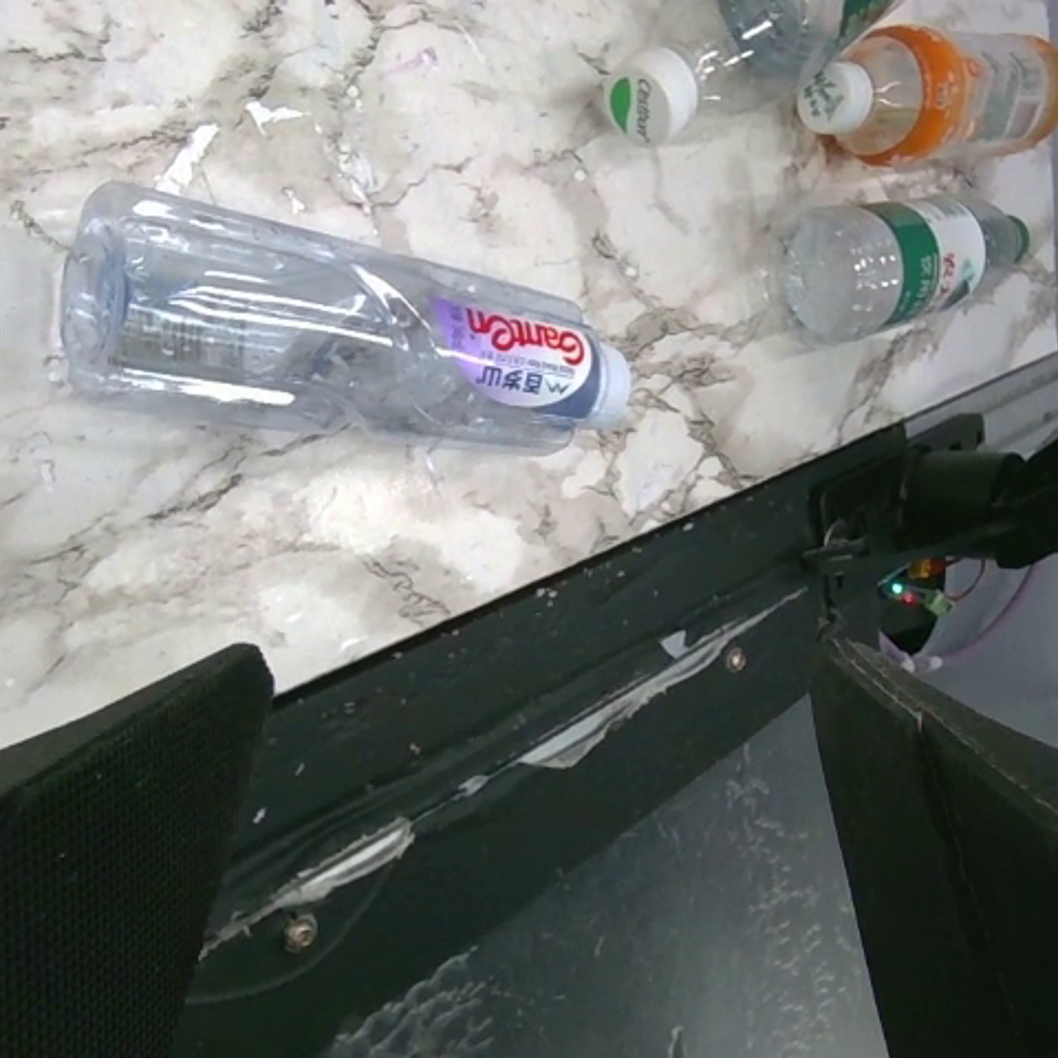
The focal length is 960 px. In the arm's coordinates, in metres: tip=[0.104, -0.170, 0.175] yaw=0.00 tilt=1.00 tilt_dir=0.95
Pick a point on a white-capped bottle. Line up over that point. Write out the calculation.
White-capped bottle: pixel (247, 320)
Spot straight below the gripper: (147, 552)
Offset right in the image ≈ 0.010 m
Offset up in the image ≈ 0.062 m
Image right, in the arm's axes = (cos(yaw), sin(yaw)) = (cos(0.00), sin(0.00)) = (1.000, 0.000)
Image up, in the arm's axes = (-sin(yaw), cos(yaw)) = (0.000, 1.000)
Move = offset right * image right + offset up * image up = 0.010 * (1.000, 0.000) + 0.062 * (0.000, 1.000) = (0.010, 0.062) m
Goal = tip + move = (0.104, -0.170) + (0.010, 0.062) = (0.114, -0.108) m
Distance to move = sqrt(0.010^2 + 0.062^2) = 0.063 m
Lined up before moving (within 0.02 m)? 0.063 >= 0.02, so no
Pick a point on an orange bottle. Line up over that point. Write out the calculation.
Orange bottle: pixel (935, 93)
Spot straight below the gripper: (147, 552)
Offset right in the image ≈ 0.346 m
Offset up in the image ≈ 0.193 m
Image right, in the arm's axes = (cos(yaw), sin(yaw)) = (cos(0.00), sin(0.00)) = (1.000, 0.000)
Image up, in the arm's axes = (-sin(yaw), cos(yaw)) = (0.000, 1.000)
Move = offset right * image right + offset up * image up = 0.346 * (1.000, 0.000) + 0.193 * (0.000, 1.000) = (0.346, 0.193) m
Goal = tip + move = (0.104, -0.170) + (0.346, 0.193) = (0.450, 0.023) m
Distance to move = sqrt(0.346^2 + 0.193^2) = 0.396 m
Lined up before moving (within 0.02 m)? 0.396 >= 0.02, so no
